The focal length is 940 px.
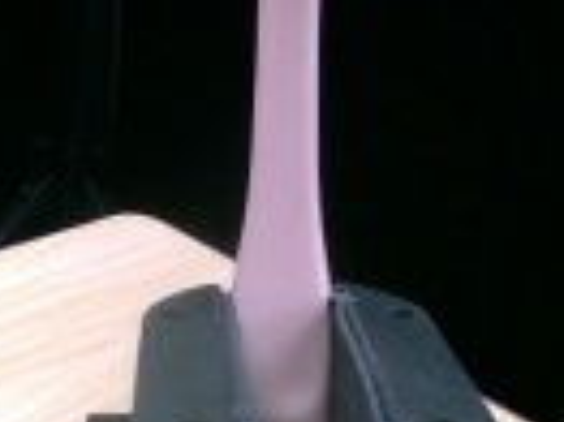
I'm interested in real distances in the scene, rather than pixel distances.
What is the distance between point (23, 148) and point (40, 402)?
3.506 feet

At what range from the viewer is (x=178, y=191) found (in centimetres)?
138.6

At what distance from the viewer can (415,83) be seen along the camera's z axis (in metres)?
1.081

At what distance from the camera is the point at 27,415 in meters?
0.438

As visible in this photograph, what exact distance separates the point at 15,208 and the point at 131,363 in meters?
1.061

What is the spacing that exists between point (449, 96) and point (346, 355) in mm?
990

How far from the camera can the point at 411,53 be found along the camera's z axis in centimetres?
107.8

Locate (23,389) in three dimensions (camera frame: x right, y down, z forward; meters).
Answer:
(-0.131, 0.090, 0.455)

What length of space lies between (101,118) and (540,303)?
28.46 inches

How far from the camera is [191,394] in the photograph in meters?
0.082

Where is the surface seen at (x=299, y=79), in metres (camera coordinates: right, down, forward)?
(0.002, -0.014, 0.101)

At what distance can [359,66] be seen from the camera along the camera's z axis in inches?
43.99

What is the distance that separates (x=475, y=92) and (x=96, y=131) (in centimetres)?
63.2

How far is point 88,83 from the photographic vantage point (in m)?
1.414

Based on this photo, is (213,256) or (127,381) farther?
(213,256)

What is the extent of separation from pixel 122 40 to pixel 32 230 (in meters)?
0.360

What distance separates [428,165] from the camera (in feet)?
3.563

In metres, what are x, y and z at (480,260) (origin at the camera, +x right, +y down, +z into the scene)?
(0.218, 0.058, 1.068)

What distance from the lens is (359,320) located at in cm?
9.8
